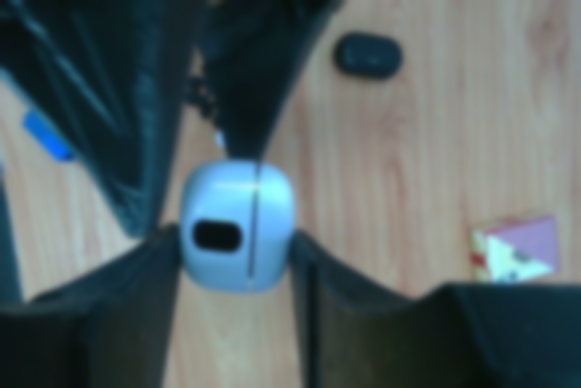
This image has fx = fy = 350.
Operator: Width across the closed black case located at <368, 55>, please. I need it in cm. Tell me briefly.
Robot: About 3.9 centimetres, judging by the image.
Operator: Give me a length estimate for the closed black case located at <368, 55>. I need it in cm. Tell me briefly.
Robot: Maybe 6.6 centimetres.
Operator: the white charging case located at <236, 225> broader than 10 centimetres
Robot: No.
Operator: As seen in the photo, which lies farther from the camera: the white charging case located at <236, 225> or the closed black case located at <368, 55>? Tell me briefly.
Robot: That's the closed black case.
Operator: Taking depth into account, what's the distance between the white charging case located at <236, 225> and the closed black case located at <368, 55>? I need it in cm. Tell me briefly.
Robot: Around 25.7 centimetres.
